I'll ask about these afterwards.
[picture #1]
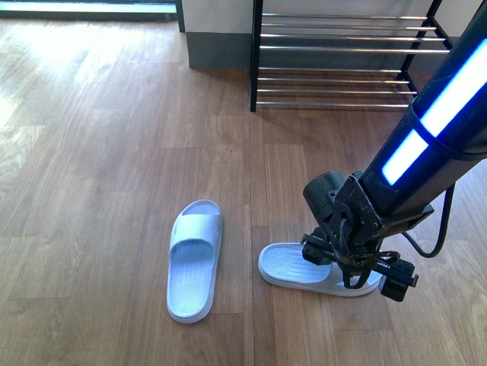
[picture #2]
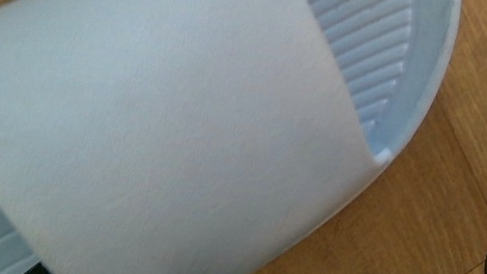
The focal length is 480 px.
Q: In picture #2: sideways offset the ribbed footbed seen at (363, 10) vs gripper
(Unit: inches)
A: 1.0 inches to the right.
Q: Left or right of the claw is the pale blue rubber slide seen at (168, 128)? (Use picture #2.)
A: Left.
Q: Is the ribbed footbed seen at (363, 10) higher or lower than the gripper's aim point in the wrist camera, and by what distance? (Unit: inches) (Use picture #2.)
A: 1.4 inches up.
